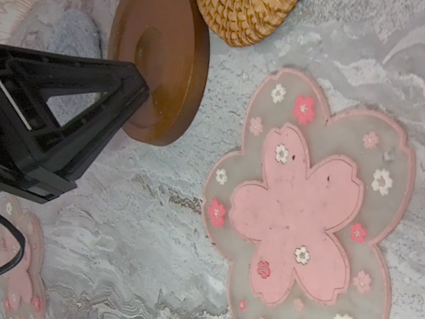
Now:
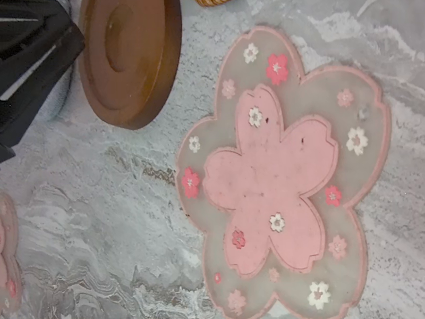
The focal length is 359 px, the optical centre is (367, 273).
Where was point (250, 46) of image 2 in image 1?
[278, 87]
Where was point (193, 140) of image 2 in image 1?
[220, 172]
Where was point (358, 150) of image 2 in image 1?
[383, 190]
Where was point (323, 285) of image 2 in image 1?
[348, 318]
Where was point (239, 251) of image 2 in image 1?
[264, 281]
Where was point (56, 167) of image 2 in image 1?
[83, 190]
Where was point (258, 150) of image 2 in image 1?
[285, 185]
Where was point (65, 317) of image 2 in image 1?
out of view
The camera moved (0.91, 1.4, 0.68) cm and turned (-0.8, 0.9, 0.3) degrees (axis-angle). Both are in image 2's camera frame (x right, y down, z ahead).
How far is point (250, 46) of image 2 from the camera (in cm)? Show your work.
Match in image 1: (278, 87)
Lens distortion: small, but non-square pixels can throw off triangulation
Depth ≈ 19.6 cm
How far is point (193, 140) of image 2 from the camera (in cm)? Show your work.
Match in image 1: (220, 172)
Lens distortion: small, but non-square pixels can throw off triangulation
Depth ≈ 22.6 cm
